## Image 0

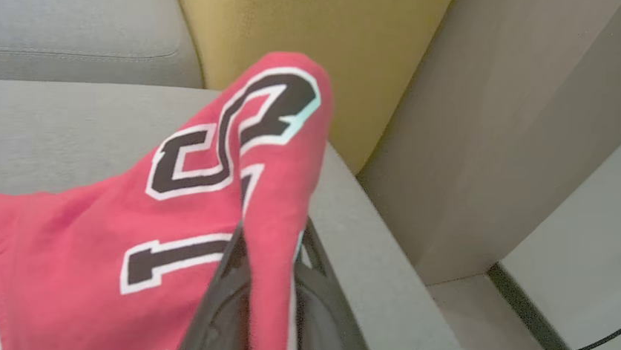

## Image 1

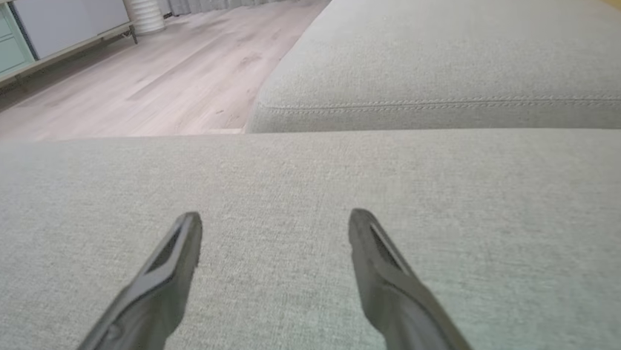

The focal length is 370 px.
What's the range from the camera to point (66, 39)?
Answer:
207.6 centimetres
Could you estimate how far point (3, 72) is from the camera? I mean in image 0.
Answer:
39.5 centimetres
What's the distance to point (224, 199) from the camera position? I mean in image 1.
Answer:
21.7 centimetres
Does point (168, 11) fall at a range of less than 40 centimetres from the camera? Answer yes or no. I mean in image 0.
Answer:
no
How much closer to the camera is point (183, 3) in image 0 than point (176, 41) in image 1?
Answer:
190.5 centimetres
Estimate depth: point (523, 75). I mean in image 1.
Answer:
41.8 centimetres
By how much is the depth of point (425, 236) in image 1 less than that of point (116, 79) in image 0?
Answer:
28.0 centimetres
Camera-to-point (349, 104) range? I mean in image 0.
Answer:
55.4 centimetres
